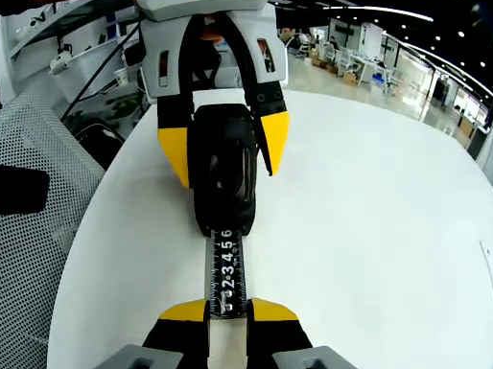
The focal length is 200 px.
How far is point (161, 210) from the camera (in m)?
0.186
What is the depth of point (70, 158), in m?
0.194
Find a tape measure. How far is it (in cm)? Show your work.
Location: (227, 276)
Edges: (209, 274), (244, 274)
Size in the image = 244 - 209 = 35 px
True size ≈ 2.3 cm
Distance = focal length × true size / size in the image = 200 × 2.3 / 35 = 13.1 cm
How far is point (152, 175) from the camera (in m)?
0.220
